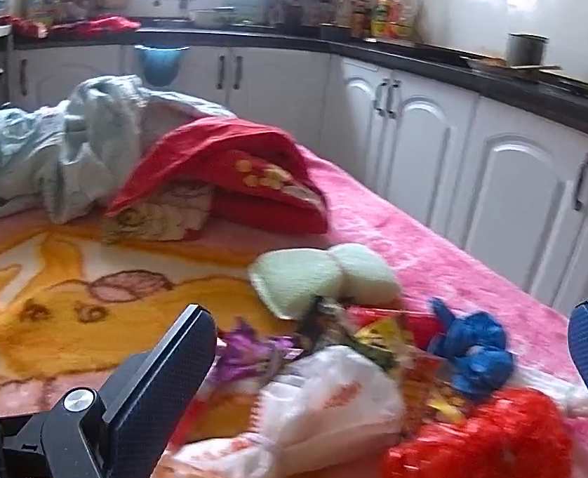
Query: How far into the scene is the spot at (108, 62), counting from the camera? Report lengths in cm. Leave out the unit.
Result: 134.1
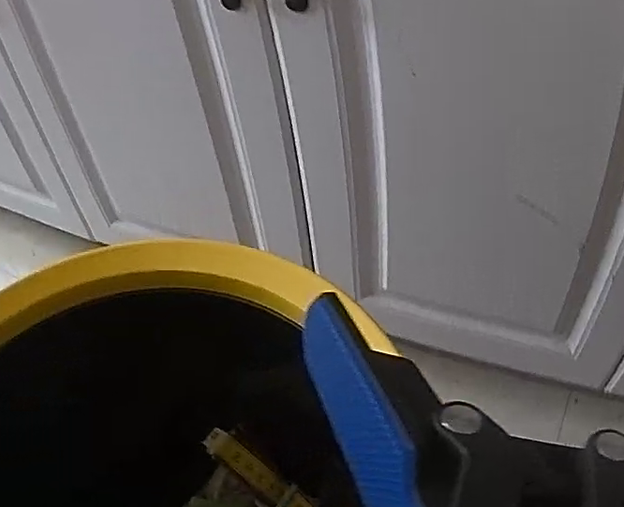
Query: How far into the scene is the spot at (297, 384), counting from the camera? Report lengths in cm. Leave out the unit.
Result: 32.1
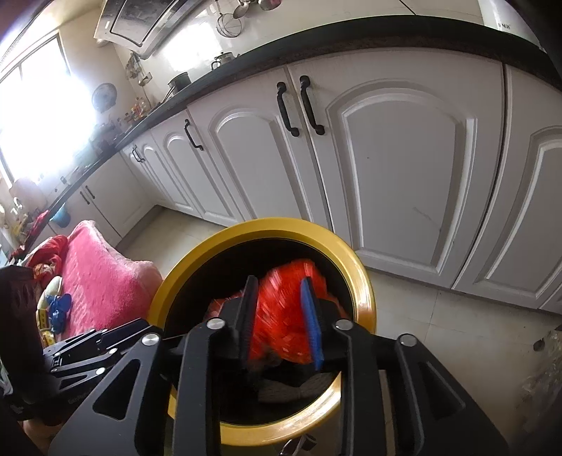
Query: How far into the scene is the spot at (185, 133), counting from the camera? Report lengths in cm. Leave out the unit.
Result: 66.5
